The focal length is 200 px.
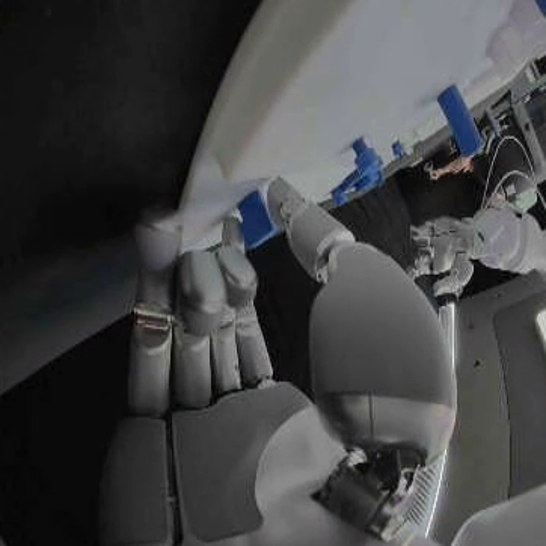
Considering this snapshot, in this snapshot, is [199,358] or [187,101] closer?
[187,101]

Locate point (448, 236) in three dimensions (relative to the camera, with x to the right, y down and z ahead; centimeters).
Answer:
(33.1, -5.4, 29.5)

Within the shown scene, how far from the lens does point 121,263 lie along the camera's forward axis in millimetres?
115

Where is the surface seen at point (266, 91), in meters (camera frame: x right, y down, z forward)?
(-0.002, -0.035, 0.042)

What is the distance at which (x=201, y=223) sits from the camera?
125mm

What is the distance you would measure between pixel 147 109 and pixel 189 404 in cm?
9.5

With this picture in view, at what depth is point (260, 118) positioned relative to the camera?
0.046 m

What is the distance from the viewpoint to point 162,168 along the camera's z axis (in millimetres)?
72

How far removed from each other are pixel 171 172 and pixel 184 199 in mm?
14

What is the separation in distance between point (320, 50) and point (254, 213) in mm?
95

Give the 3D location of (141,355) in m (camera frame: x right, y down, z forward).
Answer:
(-0.056, 0.028, 0.073)

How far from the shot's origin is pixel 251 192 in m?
0.123

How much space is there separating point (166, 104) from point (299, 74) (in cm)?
4.0

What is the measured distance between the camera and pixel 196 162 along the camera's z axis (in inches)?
2.80

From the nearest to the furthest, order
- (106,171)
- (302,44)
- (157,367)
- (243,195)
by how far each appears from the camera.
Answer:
(302,44) < (106,171) < (157,367) < (243,195)

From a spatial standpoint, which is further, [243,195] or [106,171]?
[243,195]

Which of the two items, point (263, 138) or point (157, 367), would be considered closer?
point (263, 138)

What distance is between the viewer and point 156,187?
0.079 metres

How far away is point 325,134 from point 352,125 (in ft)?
0.054

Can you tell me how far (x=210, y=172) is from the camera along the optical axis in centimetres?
8.0

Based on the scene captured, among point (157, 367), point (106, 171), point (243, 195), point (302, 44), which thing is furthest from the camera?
point (243, 195)

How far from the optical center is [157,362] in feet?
0.248

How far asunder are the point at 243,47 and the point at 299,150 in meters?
0.039
